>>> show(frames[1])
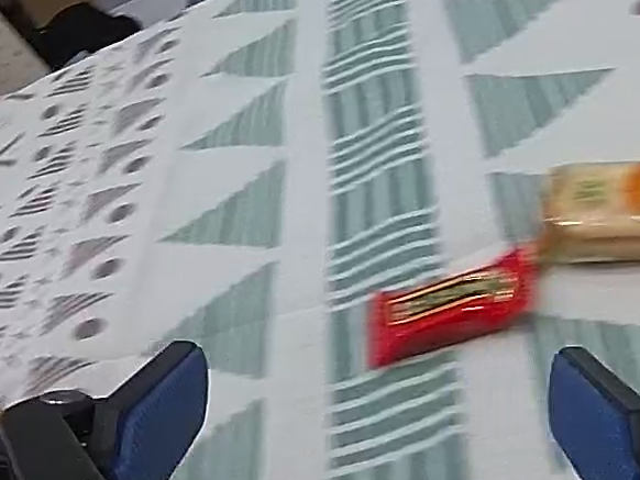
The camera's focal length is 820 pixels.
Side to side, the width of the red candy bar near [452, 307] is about 2.7 centimetres.
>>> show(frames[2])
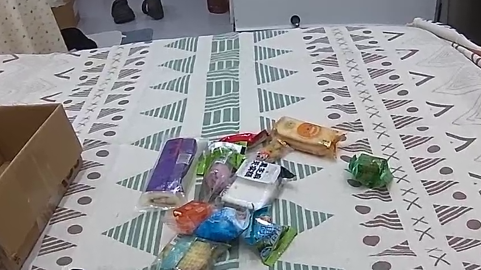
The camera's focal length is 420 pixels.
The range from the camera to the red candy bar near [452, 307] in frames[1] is 31.1 centimetres.
